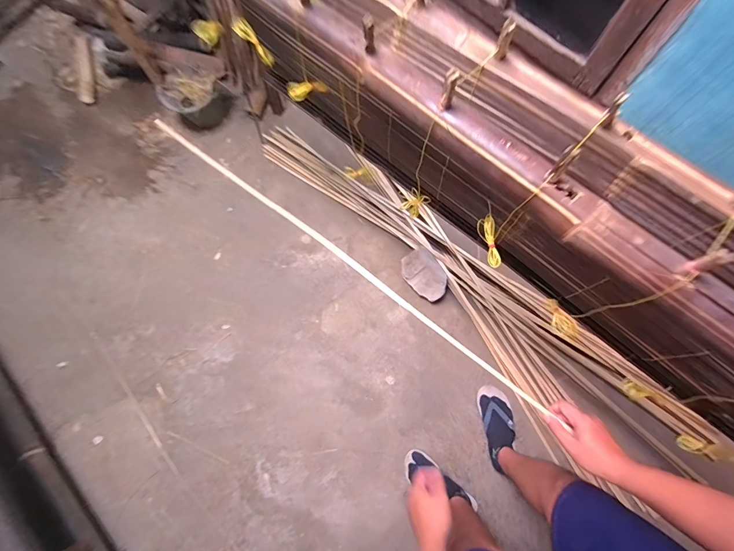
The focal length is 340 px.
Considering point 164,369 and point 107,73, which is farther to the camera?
point 107,73

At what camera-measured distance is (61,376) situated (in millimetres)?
1337

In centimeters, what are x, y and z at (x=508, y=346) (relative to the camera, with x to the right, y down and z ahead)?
(51.5, 26.0, 122.4)

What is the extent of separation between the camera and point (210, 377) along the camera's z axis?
51.75 inches

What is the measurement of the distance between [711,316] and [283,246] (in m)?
1.272

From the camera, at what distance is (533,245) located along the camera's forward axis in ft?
2.264

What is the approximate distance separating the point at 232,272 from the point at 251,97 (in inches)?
33.55

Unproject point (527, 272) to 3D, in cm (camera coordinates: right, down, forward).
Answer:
(38.4, -0.8, 80.5)

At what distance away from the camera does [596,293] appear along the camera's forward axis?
2.152ft

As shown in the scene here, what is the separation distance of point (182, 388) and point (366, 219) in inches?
38.71

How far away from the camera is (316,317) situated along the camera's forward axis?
4.339ft

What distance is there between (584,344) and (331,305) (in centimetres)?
93.0

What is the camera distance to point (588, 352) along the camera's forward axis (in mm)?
1185

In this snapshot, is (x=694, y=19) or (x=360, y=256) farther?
(x=360, y=256)

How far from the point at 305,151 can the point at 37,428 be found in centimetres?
147.2

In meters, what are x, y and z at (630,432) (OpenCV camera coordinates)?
(0.868, 0.516, 1.108)

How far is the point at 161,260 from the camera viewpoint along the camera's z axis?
1.429 m

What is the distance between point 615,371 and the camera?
116.0 centimetres

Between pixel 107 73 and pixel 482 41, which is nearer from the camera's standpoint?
pixel 482 41

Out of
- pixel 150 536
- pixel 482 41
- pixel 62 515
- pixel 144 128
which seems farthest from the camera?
pixel 144 128

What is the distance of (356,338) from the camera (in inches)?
50.99

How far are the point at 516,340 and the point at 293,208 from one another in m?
1.021

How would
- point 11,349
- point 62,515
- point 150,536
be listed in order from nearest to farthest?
point 62,515
point 150,536
point 11,349
